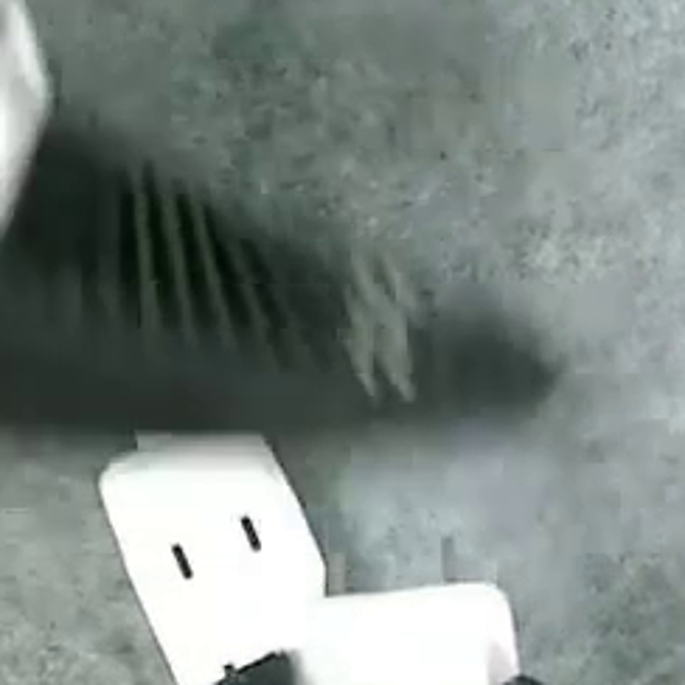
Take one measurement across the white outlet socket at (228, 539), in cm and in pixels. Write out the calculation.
Real size ≈ 2.9 cm
Edge pixels: (133, 581), (301, 508)
Size in the image = √((301 - 133)² + (581 - 508)²) = 183 px
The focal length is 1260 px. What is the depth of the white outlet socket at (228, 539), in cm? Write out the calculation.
Depth = focal length · real size / size in the image = 1260 · 2.9 / 183 = 20.0 cm
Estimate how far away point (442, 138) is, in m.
0.220
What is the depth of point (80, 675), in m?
0.225
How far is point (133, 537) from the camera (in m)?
0.205
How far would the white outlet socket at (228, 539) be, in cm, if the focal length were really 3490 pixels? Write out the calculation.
Depth = focal length · real size / size in the image = 3490 · 2.9 / 183 = 55.3 cm
